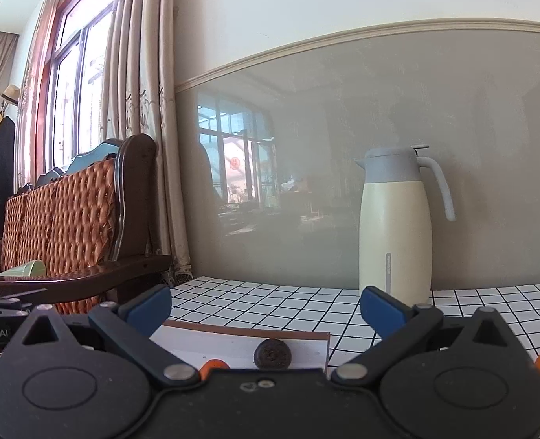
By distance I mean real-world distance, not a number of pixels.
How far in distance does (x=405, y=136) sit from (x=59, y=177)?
1201mm

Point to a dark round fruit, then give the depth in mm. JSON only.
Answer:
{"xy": [272, 354], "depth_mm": 314}

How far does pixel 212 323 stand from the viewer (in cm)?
47.2

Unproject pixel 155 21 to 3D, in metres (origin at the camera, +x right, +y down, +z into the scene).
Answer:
(-0.371, -0.643, 0.741)

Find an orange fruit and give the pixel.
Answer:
(213,366)

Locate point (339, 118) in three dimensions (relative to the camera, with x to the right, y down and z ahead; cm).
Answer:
(14.9, -21.7, 59.4)

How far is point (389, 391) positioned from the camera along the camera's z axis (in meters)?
0.05

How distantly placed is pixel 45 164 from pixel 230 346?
2022mm

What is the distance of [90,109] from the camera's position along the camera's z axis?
130.4 centimetres

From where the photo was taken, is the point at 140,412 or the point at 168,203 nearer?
the point at 140,412

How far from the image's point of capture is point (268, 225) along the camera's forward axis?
69.8 centimetres

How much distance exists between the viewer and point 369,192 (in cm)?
46.6

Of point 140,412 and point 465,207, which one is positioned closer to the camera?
point 140,412

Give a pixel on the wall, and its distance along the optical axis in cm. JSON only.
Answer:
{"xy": [323, 227], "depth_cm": 63.4}

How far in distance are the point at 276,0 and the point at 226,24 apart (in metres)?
0.17

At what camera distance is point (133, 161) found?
2.318 ft

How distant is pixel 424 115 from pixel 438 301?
362mm

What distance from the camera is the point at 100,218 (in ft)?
2.27

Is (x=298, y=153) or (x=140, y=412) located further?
(x=298, y=153)

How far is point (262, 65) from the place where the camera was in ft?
2.18
